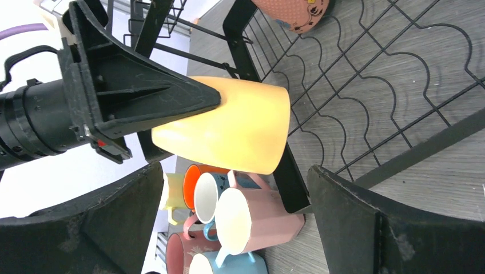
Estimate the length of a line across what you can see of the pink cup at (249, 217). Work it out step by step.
Real size ≈ 12.6 cm
Opposite edges: (215, 218), (303, 217)
Apparent size = sqrt((303 - 215)^2 + (218 - 217)^2) = 88 px
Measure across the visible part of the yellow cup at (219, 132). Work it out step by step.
Real size ≈ 7.0 cm
Opposite edges: (214, 165), (228, 78)
Apparent size = sqrt((228 - 214)^2 + (165 - 78)^2) = 88 px
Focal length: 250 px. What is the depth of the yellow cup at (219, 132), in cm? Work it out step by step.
Depth = focal length * real size / apparent size = 250 * 7.0 / 88 = 19.9 cm
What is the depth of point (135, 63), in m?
0.176
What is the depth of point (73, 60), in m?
0.180
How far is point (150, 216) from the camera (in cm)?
12.8
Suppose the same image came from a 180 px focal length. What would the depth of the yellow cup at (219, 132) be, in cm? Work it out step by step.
Depth = focal length * real size / apparent size = 180 * 7.0 / 88 = 14.3 cm
